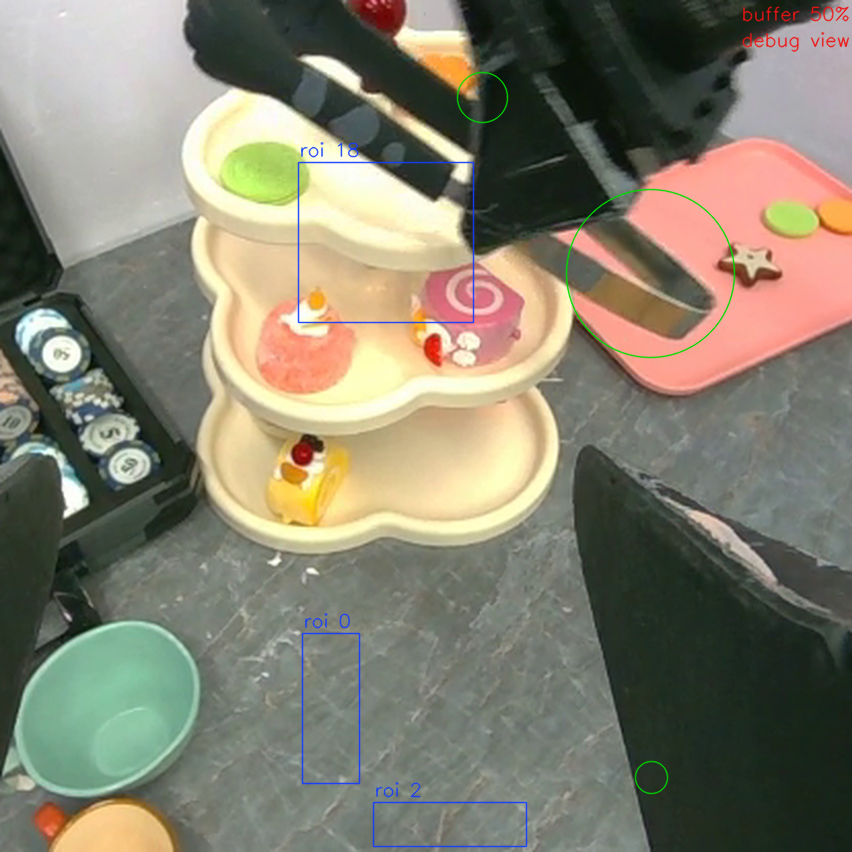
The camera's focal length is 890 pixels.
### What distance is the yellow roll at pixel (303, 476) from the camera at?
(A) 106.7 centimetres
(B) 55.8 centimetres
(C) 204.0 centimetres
(B) 55.8 centimetres

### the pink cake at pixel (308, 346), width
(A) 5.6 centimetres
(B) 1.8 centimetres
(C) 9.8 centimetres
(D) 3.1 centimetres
(A) 5.6 centimetres

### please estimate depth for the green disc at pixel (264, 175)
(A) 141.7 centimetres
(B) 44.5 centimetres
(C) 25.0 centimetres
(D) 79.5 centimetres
(B) 44.5 centimetres

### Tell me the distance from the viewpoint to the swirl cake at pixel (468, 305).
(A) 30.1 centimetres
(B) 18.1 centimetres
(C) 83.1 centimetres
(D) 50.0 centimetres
(D) 50.0 centimetres

